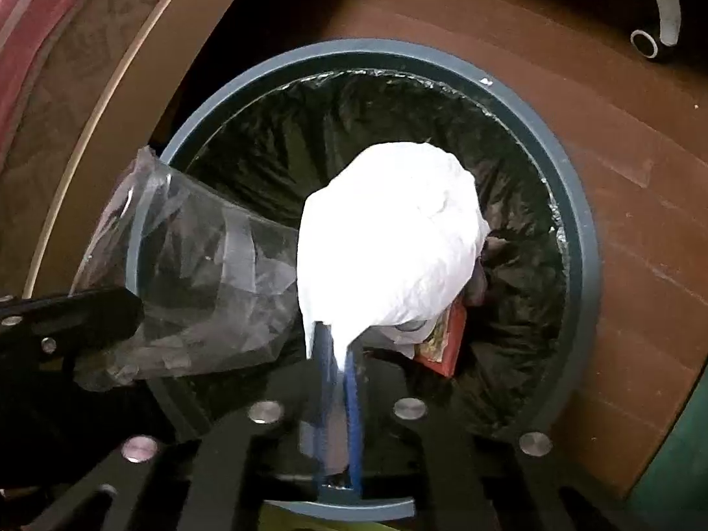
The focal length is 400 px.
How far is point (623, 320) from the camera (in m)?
0.412
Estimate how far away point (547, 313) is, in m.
0.206
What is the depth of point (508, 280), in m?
0.281
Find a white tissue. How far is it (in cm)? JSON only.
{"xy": [391, 240], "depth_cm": 12.5}
